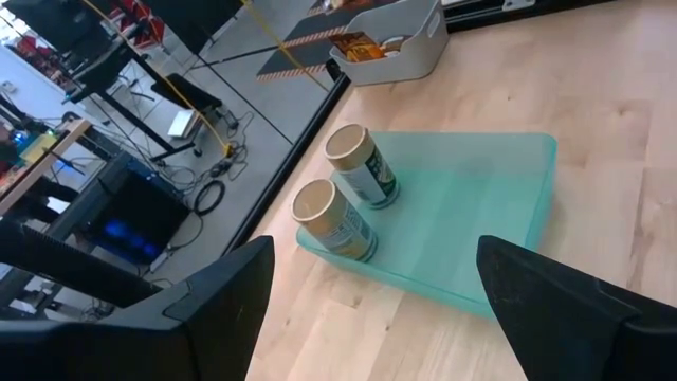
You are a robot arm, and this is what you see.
State whether the teal tray seen at (476, 178) appears left or right of the gripper. Right
How far in front of the tool tip does the teal tray seen at (476, 178) sit along the tool axis, ignoring sideways offset? A rough figure will do. 12 in
